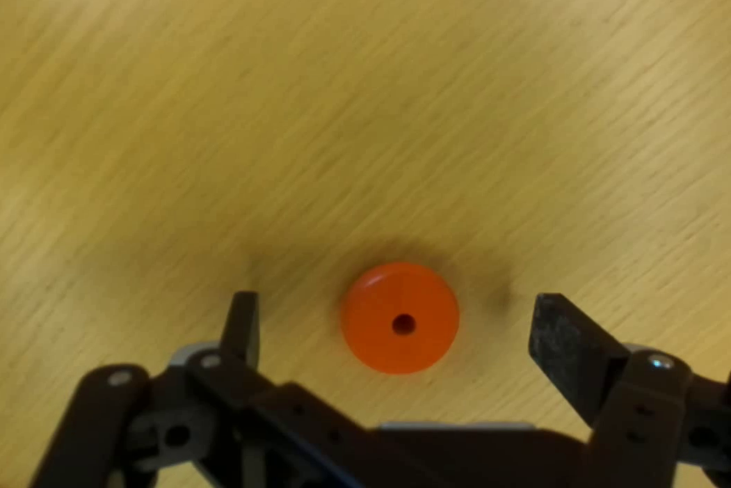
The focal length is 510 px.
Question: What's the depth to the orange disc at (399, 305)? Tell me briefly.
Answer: The orange disc at (399, 305) lies at roughly 16.0 cm from the camera.

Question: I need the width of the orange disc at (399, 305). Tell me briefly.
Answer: The width of the orange disc at (399, 305) is 3.7 cm.

